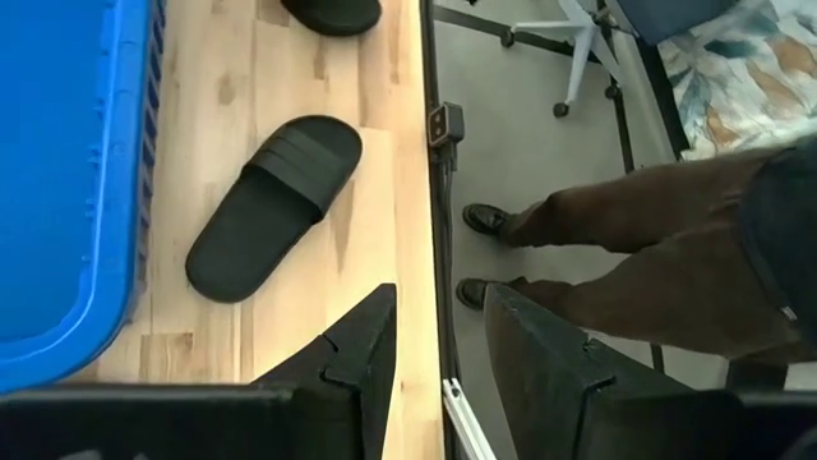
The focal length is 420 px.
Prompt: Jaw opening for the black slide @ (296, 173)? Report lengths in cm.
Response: The width across the black slide @ (296, 173) works out to 8.7 cm.

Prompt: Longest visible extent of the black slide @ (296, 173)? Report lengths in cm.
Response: Lengthwise, the black slide @ (296, 173) comes in at around 23.1 cm.

